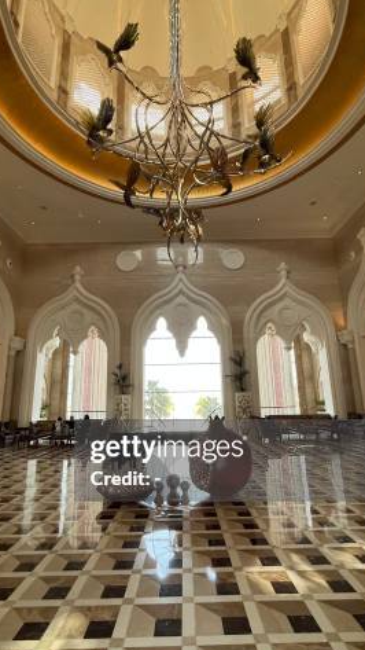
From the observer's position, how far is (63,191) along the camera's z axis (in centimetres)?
987

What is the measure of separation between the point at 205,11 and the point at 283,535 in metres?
12.6

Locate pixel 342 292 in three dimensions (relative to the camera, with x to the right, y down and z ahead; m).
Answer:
(5.03, -1.04, 11.81)

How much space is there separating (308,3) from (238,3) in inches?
99.4

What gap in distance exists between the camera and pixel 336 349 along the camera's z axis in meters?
11.4

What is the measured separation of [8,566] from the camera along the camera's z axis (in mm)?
2736

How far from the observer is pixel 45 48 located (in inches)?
329

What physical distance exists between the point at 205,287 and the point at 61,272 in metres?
4.79

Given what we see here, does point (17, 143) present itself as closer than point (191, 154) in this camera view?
Yes

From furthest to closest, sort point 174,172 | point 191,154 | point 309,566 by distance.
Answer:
point 191,154
point 174,172
point 309,566

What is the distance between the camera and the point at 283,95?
8974 mm

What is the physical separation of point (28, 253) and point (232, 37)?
8.87 meters

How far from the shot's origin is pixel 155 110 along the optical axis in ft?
36.0

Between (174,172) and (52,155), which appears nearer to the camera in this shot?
(174,172)

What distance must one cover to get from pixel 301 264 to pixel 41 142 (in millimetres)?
8320

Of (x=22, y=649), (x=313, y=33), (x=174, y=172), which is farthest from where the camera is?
(x=313, y=33)

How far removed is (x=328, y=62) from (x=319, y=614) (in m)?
8.33

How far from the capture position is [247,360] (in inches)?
455

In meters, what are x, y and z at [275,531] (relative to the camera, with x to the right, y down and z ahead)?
(0.83, 1.84, 3.38)

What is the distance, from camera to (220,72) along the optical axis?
412 inches

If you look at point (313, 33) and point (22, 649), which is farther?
point (313, 33)

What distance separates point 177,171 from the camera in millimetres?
4977

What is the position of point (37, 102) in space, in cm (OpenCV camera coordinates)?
(-301, -463, 776)
